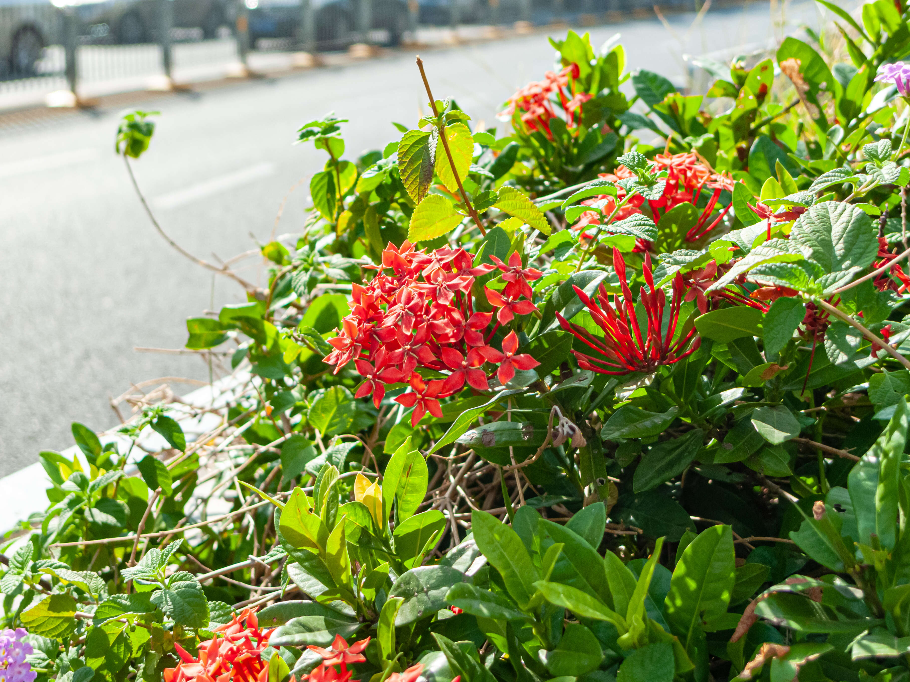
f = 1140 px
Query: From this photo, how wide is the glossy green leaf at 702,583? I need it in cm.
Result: Maybe 2.4 cm.
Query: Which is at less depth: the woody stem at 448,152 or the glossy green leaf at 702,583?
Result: That's the glossy green leaf.
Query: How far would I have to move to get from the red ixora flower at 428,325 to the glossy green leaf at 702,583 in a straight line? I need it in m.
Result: It's about 0.152 m.
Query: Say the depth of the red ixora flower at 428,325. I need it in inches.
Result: Somewhere near 18.8 in.
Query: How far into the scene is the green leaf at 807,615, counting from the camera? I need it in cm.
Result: About 42.9 cm.
